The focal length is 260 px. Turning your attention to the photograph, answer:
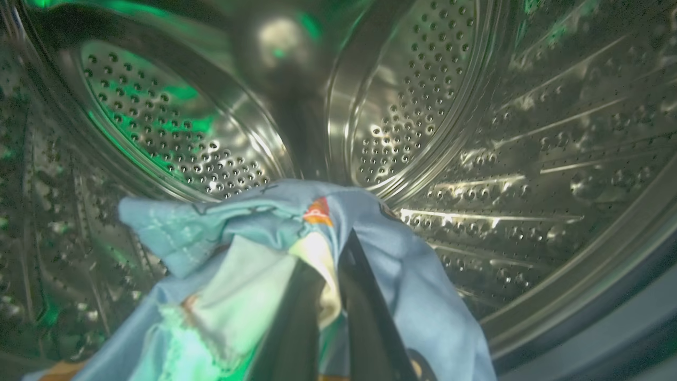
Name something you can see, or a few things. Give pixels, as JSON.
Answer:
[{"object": "washing machine", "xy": [425, 79]}]

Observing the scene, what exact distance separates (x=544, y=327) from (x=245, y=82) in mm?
343

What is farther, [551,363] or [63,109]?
[63,109]

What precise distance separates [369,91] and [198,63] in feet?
0.66

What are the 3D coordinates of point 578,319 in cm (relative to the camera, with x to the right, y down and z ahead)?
(11.5, 6.2, 11.7)

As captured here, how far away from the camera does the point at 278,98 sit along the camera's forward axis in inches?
12.57

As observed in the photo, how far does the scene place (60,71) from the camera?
249mm

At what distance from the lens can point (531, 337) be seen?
130mm

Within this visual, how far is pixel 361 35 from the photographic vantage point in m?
0.30

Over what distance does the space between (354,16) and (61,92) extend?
12.13 inches

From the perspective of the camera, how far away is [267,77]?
0.994ft

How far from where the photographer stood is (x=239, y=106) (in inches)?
12.99

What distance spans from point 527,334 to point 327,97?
0.963 feet

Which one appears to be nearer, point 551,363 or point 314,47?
point 551,363

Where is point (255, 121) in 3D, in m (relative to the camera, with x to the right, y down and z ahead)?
(-0.106, -0.087, 0.338)

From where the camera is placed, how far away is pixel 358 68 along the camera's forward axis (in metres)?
0.32

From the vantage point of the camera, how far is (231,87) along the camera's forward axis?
0.31 meters
